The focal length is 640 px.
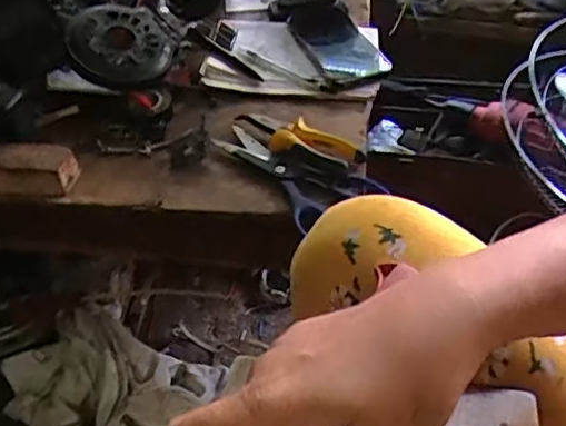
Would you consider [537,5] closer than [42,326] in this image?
No

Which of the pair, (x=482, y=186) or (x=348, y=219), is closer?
(x=348, y=219)

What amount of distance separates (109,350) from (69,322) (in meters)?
0.07

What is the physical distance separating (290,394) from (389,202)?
0.645ft

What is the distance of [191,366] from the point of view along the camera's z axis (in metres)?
0.85

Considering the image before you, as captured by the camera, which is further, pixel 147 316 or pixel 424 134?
pixel 424 134

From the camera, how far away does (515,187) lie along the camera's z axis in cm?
96.7

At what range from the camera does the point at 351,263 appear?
15.00 inches

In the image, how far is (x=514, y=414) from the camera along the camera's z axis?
0.36 meters

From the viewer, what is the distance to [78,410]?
80.9 centimetres

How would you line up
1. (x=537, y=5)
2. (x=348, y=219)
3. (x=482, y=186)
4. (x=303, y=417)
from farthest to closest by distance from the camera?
1. (x=537, y=5)
2. (x=482, y=186)
3. (x=348, y=219)
4. (x=303, y=417)

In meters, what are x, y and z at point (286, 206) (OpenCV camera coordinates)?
(0.003, -0.007, 0.631)

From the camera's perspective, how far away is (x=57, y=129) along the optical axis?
0.74 metres

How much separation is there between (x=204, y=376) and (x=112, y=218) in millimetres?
280

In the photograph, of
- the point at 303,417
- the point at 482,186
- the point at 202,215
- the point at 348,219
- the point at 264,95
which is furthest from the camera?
the point at 482,186

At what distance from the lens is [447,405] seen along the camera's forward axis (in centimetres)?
23.5

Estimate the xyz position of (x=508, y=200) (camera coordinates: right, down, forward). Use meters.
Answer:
(0.354, -0.019, 0.994)

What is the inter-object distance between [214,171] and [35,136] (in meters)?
0.19

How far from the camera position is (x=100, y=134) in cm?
73.8

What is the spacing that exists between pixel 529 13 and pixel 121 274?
814 mm

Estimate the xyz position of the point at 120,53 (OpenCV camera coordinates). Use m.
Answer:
(-0.183, -0.180, 0.729)

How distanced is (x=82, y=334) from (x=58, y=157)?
1.007 feet

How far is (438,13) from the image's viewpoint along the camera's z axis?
3.722 ft
